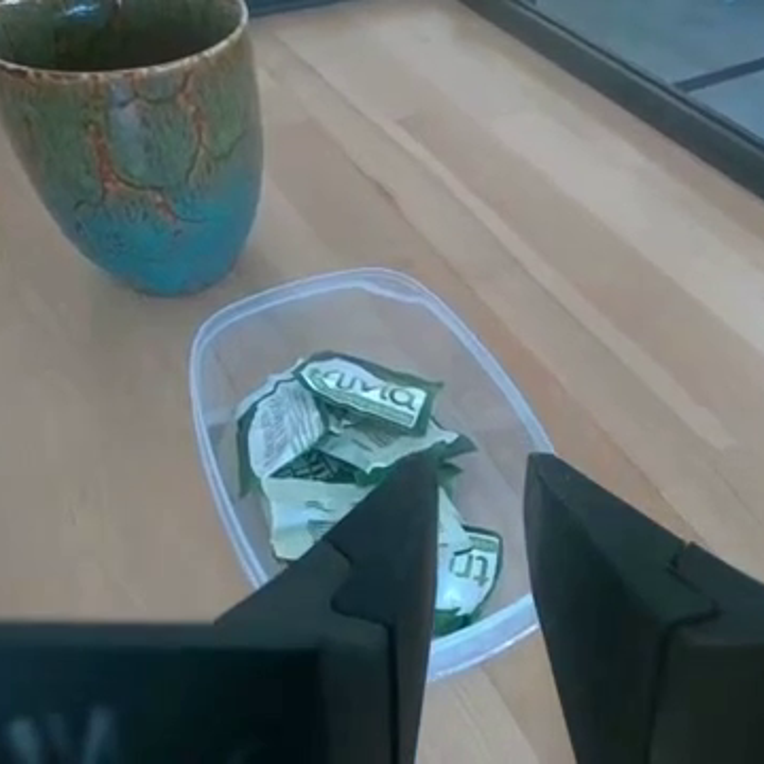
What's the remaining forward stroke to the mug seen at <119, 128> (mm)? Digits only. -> 155
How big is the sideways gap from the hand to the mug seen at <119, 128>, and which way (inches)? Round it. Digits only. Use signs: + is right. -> -4
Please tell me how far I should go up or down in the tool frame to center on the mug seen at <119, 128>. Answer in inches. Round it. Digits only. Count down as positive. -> -2
